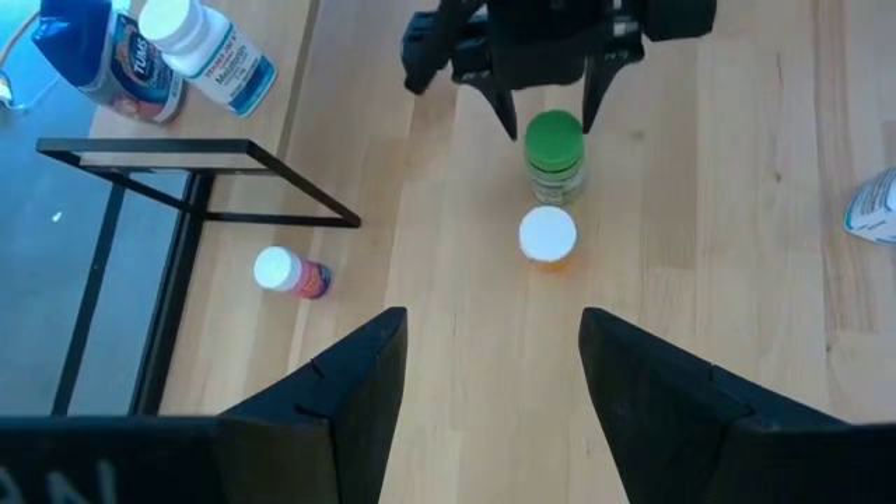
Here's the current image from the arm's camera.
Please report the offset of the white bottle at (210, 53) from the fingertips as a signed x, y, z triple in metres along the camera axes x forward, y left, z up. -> (0.190, 0.171, 0.154)
